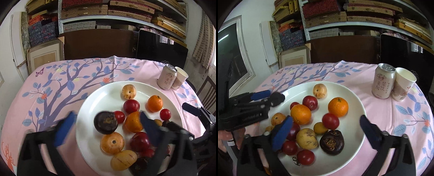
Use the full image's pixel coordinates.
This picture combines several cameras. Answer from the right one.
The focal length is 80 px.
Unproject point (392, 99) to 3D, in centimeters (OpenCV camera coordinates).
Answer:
(19.6, 2.2, 19.0)

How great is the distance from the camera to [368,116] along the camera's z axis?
0.174m

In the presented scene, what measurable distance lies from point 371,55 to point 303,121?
953 millimetres

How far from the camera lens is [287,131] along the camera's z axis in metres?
0.087

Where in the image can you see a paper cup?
[403, 84]

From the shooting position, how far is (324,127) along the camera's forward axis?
0.143 metres

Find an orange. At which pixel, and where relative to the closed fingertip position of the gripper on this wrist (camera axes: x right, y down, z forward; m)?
[338,107], offset (0.023, -0.007, 0.036)

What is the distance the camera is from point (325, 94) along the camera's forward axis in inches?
8.95

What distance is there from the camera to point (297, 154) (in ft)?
0.338

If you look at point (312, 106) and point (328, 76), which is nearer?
point (312, 106)

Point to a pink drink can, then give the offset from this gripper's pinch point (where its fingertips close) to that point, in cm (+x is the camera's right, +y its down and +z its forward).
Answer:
(383,81), offset (14.4, -6.5, 4.4)

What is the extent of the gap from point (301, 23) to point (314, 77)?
1588 mm

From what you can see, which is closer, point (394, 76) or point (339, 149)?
point (339, 149)

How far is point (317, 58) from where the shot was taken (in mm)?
1035

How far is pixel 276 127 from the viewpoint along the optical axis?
0.075 meters

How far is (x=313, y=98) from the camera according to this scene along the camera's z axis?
0.646 ft

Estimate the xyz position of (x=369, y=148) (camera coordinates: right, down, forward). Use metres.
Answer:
(0.082, 0.107, 0.117)

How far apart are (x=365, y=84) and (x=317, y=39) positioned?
0.930m

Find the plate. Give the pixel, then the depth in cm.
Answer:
(350,94), 19.8 cm

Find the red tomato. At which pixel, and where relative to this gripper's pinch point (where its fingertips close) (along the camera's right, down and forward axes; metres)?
[330, 121], offset (0.006, 0.011, 0.001)

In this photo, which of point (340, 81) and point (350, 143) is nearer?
point (350, 143)

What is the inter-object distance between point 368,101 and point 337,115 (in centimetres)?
10.7
